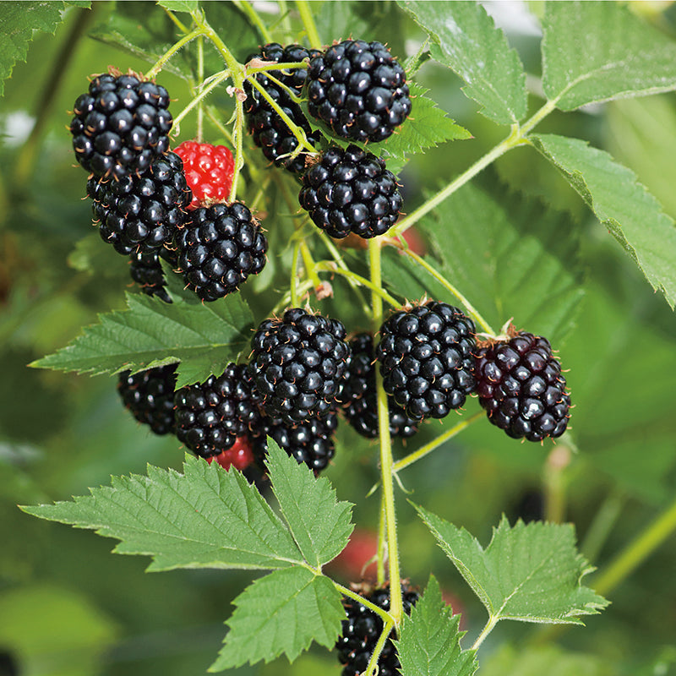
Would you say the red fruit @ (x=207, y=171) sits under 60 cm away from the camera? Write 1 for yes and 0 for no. 1
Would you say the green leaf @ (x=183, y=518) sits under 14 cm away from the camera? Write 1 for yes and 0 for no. 0
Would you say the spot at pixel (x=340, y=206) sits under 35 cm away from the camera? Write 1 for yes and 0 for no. 1
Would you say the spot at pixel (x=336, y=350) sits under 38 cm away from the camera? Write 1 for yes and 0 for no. 1
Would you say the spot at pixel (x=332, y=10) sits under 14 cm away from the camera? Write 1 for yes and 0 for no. 0
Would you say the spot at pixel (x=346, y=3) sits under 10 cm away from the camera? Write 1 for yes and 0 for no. 0
